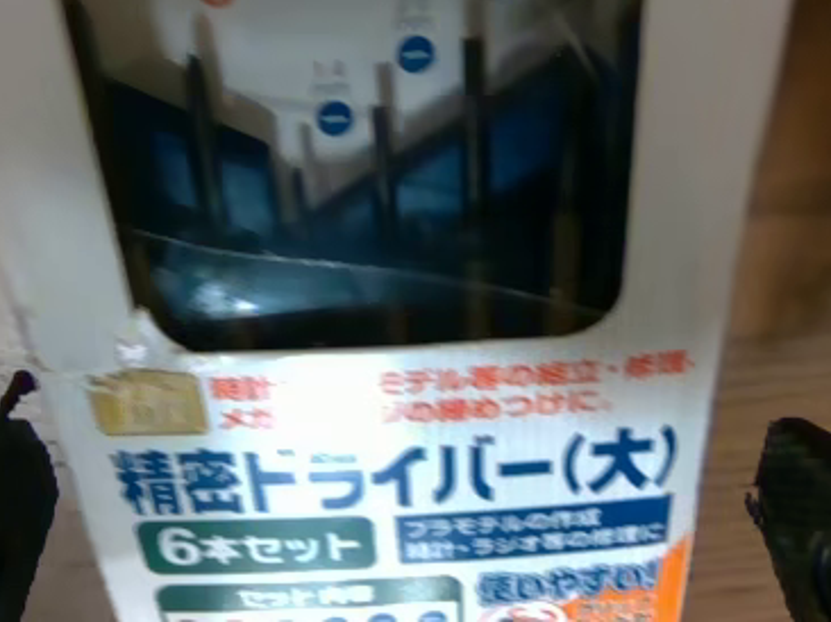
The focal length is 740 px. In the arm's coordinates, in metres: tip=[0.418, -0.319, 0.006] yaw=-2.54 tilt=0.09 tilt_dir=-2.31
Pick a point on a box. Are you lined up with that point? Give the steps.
Box: at (355, 44)
Spot straight below the gripper: (395, 480)
Error right in the picture ≈ -0.004 m
Error up in the picture ≈ 0.055 m
Picture right, in the arm's axes = (cos(yaw), sin(yaw)) = (cos(-2.54), sin(-2.54)) = (-0.824, -0.566)
Picture up, in the arm's axes = (-sin(yaw), cos(yaw)) = (0.566, -0.824)
Move = error right × picture right + error up × picture up = -0.004 × (-0.824, -0.566) + 0.055 × (0.566, -0.824) = (0.034, -0.043) m
Goal = tip + move = (0.418, -0.319) + (0.034, -0.043) = (0.452, -0.362) m
Distance to move = √(0.034² + (-0.043)²) = 0.055 m
Lined up (within 0.02 m)? 0.055 ≥ 0.02, so no
